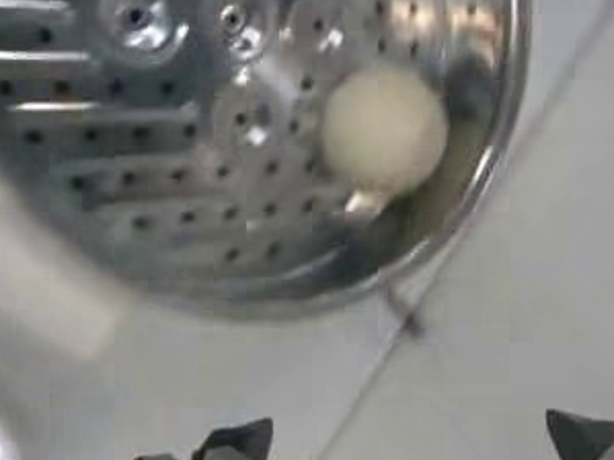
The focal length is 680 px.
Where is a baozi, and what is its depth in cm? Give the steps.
Pixel: (382, 128)
Opposite edges: (355, 187), (413, 71)
Size in the image = √((413 − 355)² + (187 − 71)²) = 130 px
Physical size ≈ 7.4 cm
Distance = focal length × physical size / size in the image = 680 × 7.4 / 130 = 38.7 cm
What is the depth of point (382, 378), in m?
0.613
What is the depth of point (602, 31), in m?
0.715
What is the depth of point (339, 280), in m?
0.355
